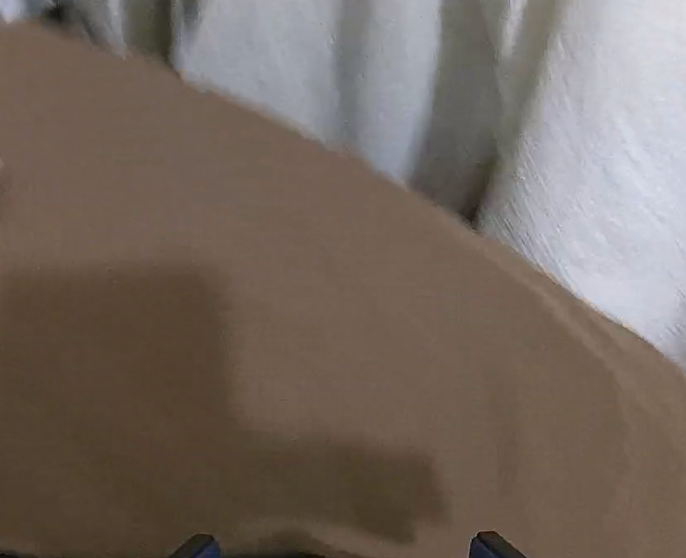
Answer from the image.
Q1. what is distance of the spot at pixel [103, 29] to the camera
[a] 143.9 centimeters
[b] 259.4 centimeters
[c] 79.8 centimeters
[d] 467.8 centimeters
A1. [c]

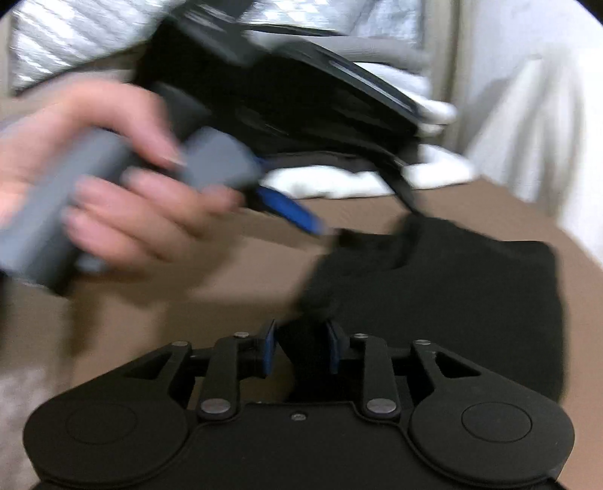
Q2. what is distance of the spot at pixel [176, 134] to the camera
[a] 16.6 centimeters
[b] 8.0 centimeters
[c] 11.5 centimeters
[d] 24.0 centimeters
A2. [c]

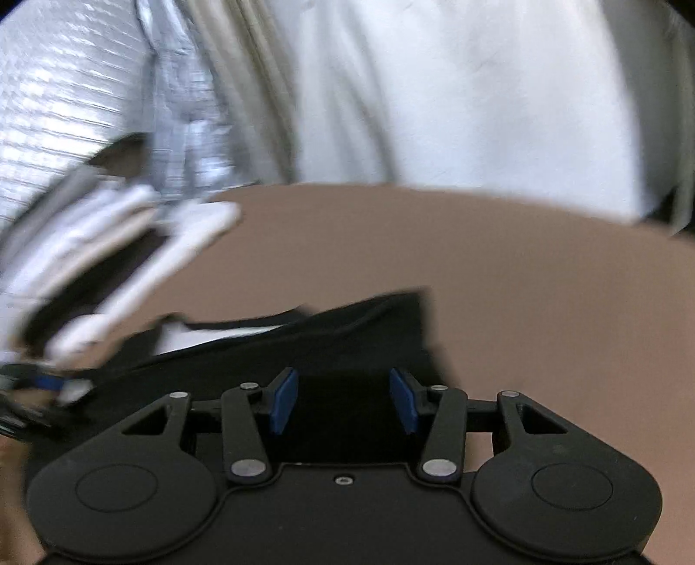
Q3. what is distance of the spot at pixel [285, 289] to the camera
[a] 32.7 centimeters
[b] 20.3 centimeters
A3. [a]

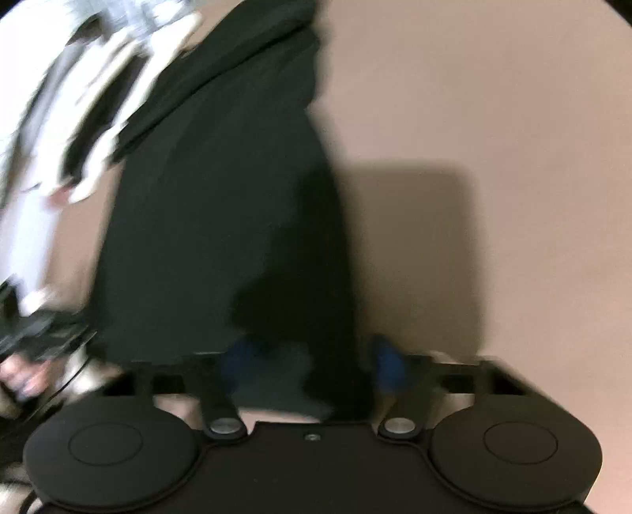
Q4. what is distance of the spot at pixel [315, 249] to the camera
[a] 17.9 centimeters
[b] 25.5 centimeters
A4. [a]

